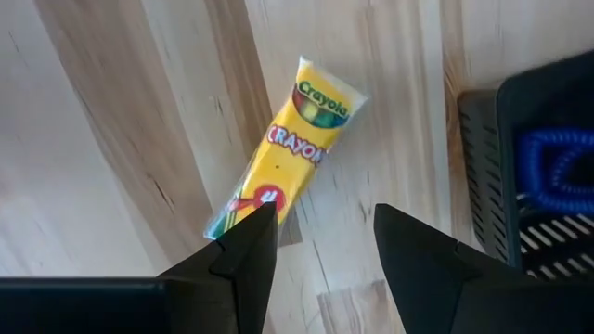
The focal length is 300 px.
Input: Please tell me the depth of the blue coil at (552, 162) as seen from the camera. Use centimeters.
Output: 15.8 cm.
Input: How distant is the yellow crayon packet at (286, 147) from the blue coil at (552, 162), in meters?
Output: 0.143 m.
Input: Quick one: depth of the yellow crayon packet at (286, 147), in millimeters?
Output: 131 mm.
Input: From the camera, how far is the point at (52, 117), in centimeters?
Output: 14.4 cm.
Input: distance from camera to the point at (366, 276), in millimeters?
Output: 186 mm.
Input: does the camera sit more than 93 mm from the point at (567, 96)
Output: Yes.
